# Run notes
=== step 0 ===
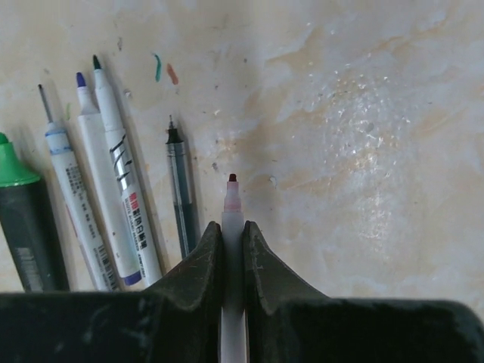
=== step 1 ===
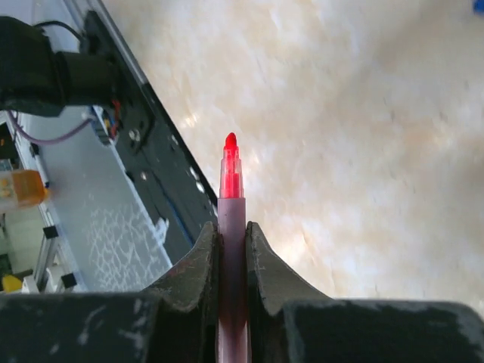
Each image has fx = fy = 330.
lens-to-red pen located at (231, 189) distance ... 12.3 cm
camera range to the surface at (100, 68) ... 38.8 cm
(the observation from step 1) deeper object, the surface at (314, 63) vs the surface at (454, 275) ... the surface at (314, 63)
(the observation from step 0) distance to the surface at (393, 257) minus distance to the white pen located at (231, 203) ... 2.8 cm
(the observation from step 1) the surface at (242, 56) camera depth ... 26.8 cm
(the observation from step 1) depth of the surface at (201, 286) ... 7.8 cm
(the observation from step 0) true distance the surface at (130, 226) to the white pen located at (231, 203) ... 6.6 cm
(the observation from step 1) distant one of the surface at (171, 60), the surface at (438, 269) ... the surface at (171, 60)
